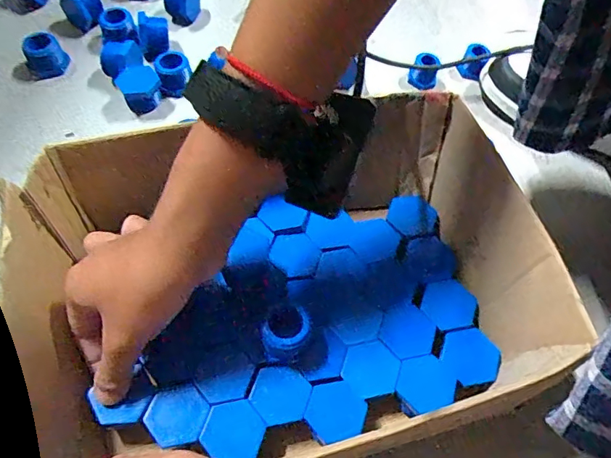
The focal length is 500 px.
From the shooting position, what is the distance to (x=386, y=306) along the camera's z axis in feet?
1.123

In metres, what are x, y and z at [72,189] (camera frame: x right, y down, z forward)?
(-0.156, -0.026, 0.332)

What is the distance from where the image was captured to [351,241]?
0.369 m

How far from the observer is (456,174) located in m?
0.354

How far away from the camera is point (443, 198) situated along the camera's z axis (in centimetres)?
36.9

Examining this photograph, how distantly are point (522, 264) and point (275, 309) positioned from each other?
0.160 metres

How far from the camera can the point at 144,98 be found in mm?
446

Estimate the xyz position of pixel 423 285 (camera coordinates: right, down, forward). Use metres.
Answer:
(0.083, 0.040, 0.349)

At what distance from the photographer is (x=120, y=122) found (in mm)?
453

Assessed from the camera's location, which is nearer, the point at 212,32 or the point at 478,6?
the point at 212,32

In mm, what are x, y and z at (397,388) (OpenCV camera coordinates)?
(58, 101, 314)

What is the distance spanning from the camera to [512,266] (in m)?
0.313

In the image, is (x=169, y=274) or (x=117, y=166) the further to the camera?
(x=117, y=166)

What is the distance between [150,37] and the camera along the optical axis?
1.572ft

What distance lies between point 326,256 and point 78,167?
179 millimetres

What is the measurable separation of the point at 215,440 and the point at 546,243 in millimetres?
225

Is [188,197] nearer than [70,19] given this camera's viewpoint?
Yes

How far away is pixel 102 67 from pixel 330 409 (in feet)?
1.219

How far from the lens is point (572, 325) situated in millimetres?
269

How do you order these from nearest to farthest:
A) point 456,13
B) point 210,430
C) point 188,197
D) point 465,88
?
1. point 188,197
2. point 210,430
3. point 465,88
4. point 456,13

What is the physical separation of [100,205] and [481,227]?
0.262 meters

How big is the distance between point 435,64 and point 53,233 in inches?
14.69

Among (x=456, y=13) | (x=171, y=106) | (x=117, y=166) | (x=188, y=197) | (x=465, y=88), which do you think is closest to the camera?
(x=188, y=197)
